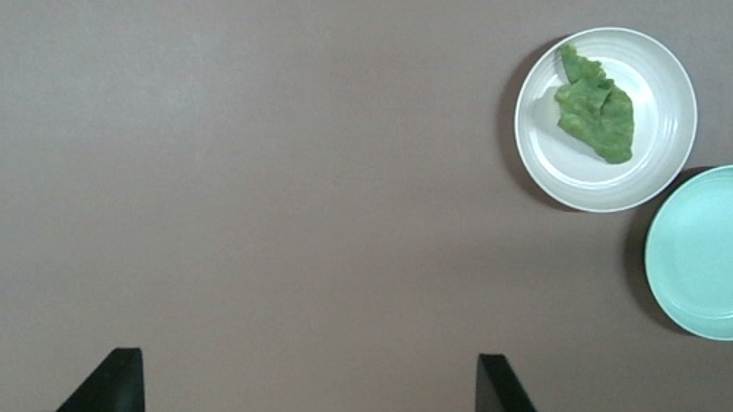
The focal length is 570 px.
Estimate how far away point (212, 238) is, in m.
0.631
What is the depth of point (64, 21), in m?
0.608
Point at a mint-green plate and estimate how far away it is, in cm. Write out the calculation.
Location: (729, 234)
Opposite edges: (727, 165), (727, 339)
Size in pixels = 339 − 165 = 174 px
True size ≈ 19.7 cm
Depth = focal length × true size ÷ size in pixels = 570 × 19.7 ÷ 174 = 64.5 cm
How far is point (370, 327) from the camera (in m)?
0.643
